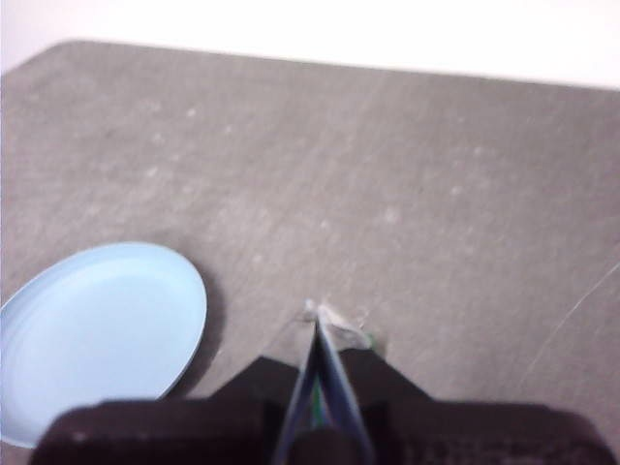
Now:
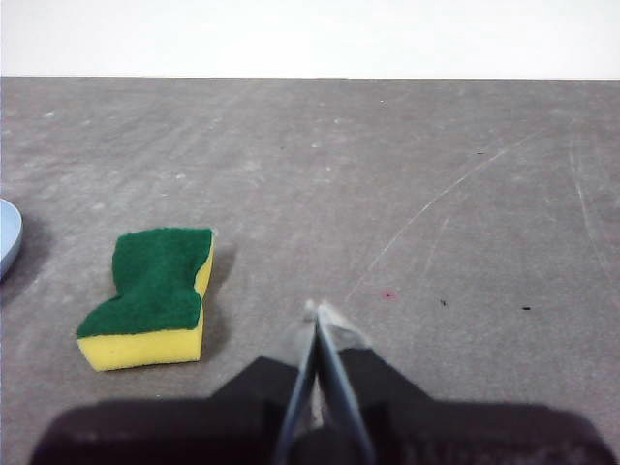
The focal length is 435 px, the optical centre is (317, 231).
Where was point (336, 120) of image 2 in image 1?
[477, 150]
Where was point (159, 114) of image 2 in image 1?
[294, 124]
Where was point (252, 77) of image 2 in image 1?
[381, 66]
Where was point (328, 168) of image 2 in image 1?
[471, 229]
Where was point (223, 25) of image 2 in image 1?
[358, 11]
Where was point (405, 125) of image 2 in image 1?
[555, 167]
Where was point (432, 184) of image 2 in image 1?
[584, 271]
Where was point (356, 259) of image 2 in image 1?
[504, 372]
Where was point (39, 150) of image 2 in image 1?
[192, 169]
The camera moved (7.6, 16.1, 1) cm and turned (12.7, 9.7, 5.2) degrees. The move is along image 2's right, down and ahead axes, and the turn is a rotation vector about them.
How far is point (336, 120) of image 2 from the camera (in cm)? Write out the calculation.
Same point in image 1: (477, 150)
Lens distortion: small
Without the rotation = (477, 150) rotated by (-12.7, -9.7, -5.2) degrees = (392, 239)
Parallax in y = 239 − 120 = 119 px
Pixels from centre = 239 − 231 = 8 px
Depth = (focal length × move down − pixels from centre × move ahead) ÷ parallax = (435 × 16.1 − 8 × 1) ÷ 119 = (7003.5 − 8) ÷ 119 = 6995.5 ÷ 119 = 58.8 cm
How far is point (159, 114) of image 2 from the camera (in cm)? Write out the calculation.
Same point in image 1: (294, 124)
Lens distortion: small
Without the rotation = (294, 124) rotated by (-12.7, -9.7, -5.2) degrees = (215, 227)
Parallax in y = 227 − 114 = 113 px
Pixels from centre = 227 − 231 = -4 px
Depth = (focal length × move down − pixels from centre × move ahead) ÷ parallax = (435 × 16.1 − (-4) × 1) ÷ 113 = (7003.5 − (-4)) ÷ 113 = 7007.5 ÷ 113 = 62.0 cm
